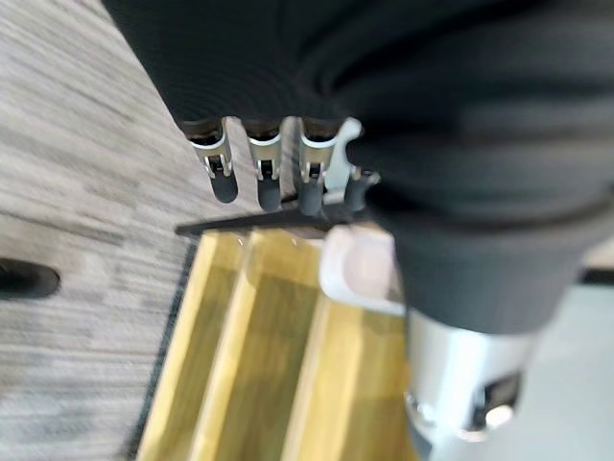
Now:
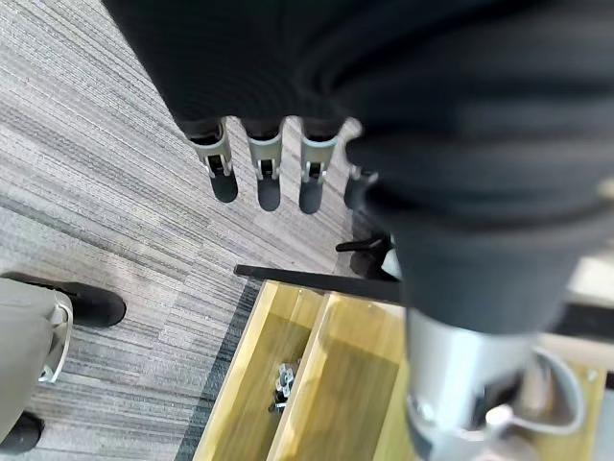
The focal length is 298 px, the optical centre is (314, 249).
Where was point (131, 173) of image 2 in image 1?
[44, 140]
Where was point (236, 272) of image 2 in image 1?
[176, 232]
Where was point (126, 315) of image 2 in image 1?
[63, 284]
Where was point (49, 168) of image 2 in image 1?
out of view
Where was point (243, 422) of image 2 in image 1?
[199, 367]
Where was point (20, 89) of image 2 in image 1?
out of view
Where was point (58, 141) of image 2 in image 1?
out of view
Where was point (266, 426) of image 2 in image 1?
hidden
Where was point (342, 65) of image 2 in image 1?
on the gripper
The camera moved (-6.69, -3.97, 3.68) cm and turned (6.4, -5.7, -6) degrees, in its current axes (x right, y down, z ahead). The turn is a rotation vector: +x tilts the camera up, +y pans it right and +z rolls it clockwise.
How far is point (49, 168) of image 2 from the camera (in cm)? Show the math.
Match in image 1: out of view, so can't triangulate
Estimated depth ≈ 47.5 cm
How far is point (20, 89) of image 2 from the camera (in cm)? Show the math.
Match in image 1: out of view, so can't triangulate
Estimated depth ≈ 45.4 cm
